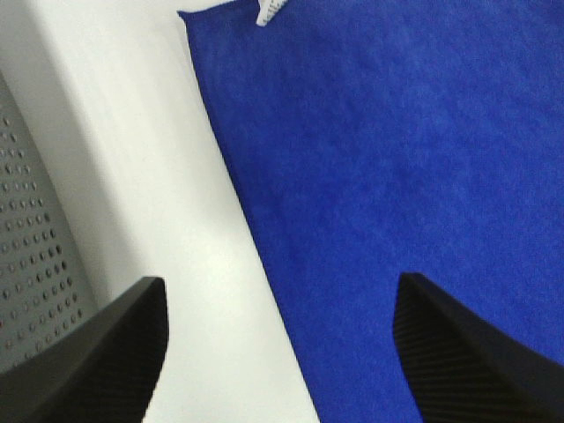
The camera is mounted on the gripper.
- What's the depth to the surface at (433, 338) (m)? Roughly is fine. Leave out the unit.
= 0.10
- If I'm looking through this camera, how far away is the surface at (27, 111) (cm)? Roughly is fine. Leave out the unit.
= 30
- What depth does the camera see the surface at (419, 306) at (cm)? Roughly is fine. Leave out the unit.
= 10
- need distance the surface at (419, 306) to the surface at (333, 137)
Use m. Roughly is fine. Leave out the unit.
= 0.22
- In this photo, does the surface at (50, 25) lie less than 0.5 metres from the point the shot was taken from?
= Yes.
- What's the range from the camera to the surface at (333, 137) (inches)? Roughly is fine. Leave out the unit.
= 12
